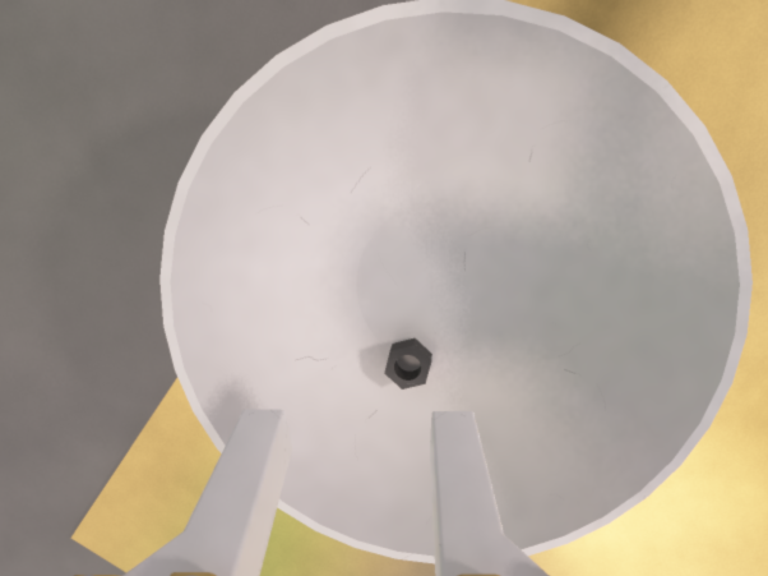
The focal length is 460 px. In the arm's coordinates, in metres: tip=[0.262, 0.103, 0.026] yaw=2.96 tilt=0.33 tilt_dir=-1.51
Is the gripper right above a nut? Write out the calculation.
Nut: pixel (403, 374)
Where the gripper would land: (396, 322)
Offset right in the image ≈ 0.004 m
Offset up in the image ≈ -0.020 m
Image right, in the arm's axes = (cos(yaw), sin(yaw)) = (cos(2.96), sin(2.96)) = (-0.984, 0.181)
Image up, in the arm's axes = (-sin(yaw), cos(yaw)) = (-0.181, -0.984)
Move = offset right × image right + offset up × image up = 0.004 × (-0.984, 0.181) + (-0.020) × (-0.181, -0.984) = (0.000, 0.020) m
Goal = tip + move = (0.262, 0.103) + (0.000, 0.020) = (0.262, 0.123) m
Length of the move = √(0.000² + 0.020²) = 0.02000 m
Lined up (within 0.02 m)? 0.02000 ≥ 0.02, so no
